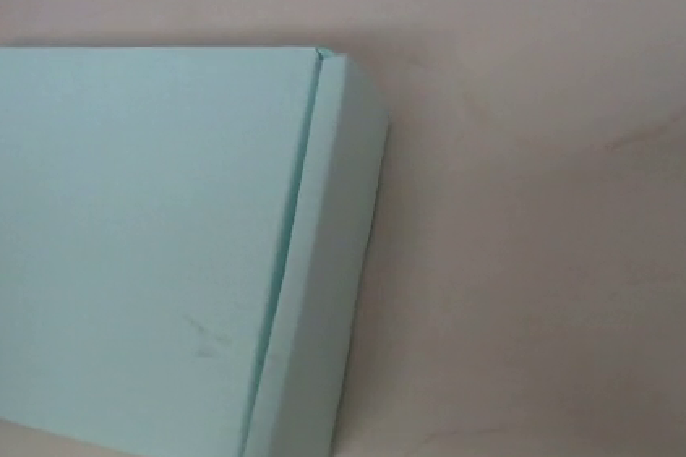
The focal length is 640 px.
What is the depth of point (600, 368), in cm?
16.0
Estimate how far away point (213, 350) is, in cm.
14.8
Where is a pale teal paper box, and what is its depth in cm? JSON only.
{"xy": [117, 235], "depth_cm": 16.0}
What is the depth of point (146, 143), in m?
0.162
